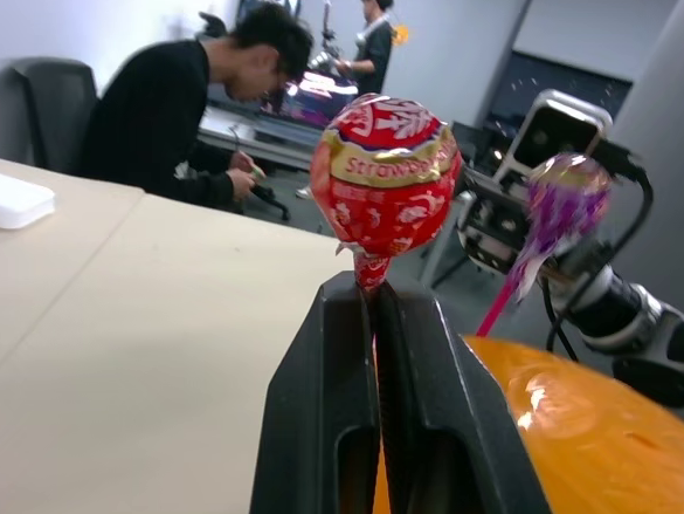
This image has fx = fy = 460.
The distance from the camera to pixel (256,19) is 41.1 in.
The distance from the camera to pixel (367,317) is 3.1 in.
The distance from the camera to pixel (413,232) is 3.2 in.
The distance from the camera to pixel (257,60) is 41.9 in.
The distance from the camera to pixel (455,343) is 2.9 in.
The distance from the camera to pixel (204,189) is 40.1 in.
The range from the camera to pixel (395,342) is 2.9 in.
